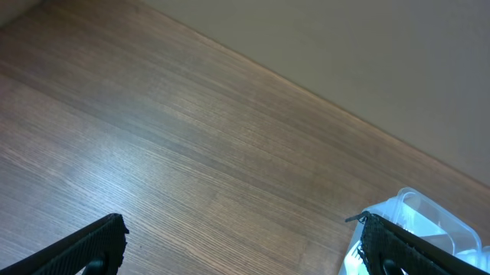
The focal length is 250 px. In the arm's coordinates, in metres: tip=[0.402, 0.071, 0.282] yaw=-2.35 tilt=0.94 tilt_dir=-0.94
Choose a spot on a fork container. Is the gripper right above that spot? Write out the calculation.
Fork container: at (429, 221)
Where the gripper would land: (198, 251)
Offset right in the image ≈ 0.346 m
Offset up in the image ≈ 0.044 m
Image right, in the arm's axes = (cos(yaw), sin(yaw)) = (cos(-2.35), sin(-2.35)) = (-0.703, -0.711)
Image up, in the arm's axes = (-sin(yaw), cos(yaw)) = (0.711, -0.703)
Move = offset right × image right + offset up × image up = 0.346 × (-0.703, -0.711) + 0.044 × (0.711, -0.703) = (-0.212, -0.277) m
Goal = tip + move = (0.402, 0.071) + (-0.212, -0.277) = (0.190, -0.206) m
Length of the move = √((-0.212)² + (-0.277)²) = 0.349 m
Lined up (within 0.02 m)? 0.349 ≥ 0.02, so no
